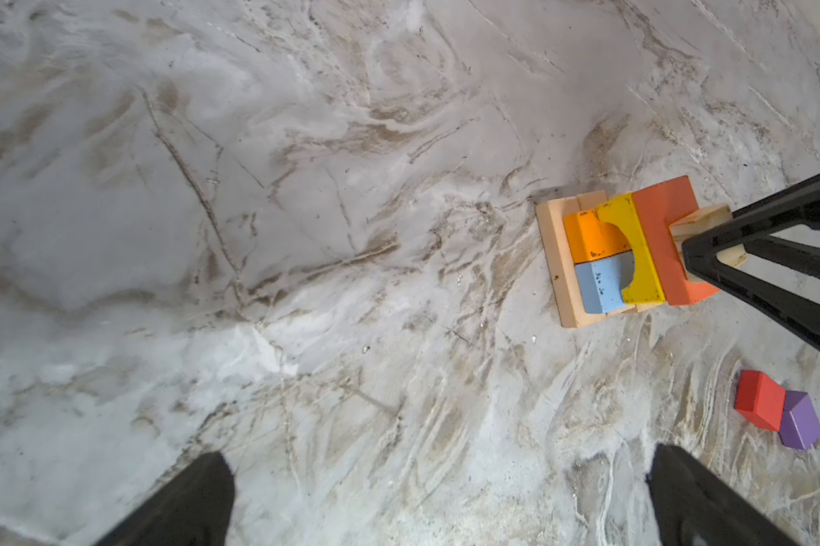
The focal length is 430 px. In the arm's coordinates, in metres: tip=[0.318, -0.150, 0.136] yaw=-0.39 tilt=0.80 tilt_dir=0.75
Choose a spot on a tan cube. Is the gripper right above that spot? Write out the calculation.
Tan cube: pixel (704, 224)
Where the gripper would land: (337, 408)
Gap right in the picture ≈ 0.155 m
Gap up in the picture ≈ 0.080 m
Picture right, in the arm's axes = (cos(yaw), sin(yaw)) = (cos(-0.39), sin(-0.39)) = (0.925, -0.380)
Picture up, in the arm's axes = (-sin(yaw), cos(yaw)) = (0.380, 0.925)
Move = gap right · picture right + gap up · picture up = 0.155 · (0.925, -0.380) + 0.080 · (0.380, 0.925) = (0.174, 0.015) m
Goal = tip + move = (0.318, -0.150) + (0.174, 0.015) = (0.492, -0.135) m
Length of the move = √(0.174² + 0.015²) = 0.175 m
Lined up (within 0.02 m)? 0.175 ≥ 0.02, so no
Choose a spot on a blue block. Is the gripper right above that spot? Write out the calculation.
Blue block: pixel (600, 286)
Where the gripper would land: (337, 408)
Gap right in the picture ≈ 0.143 m
Gap up in the picture ≈ 0.058 m
Picture right, in the arm's axes = (cos(yaw), sin(yaw)) = (cos(-0.39), sin(-0.39)) = (0.925, -0.380)
Picture up, in the arm's axes = (-sin(yaw), cos(yaw)) = (0.380, 0.925)
Move = gap right · picture right + gap up · picture up = 0.143 · (0.925, -0.380) + 0.058 · (0.380, 0.925) = (0.154, -0.001) m
Goal = tip + move = (0.318, -0.150) + (0.154, -0.001) = (0.472, -0.151) m
Length of the move = √(0.154² + (-0.001)²) = 0.154 m
Lined up (within 0.02 m)? 0.154 ≥ 0.02, so no
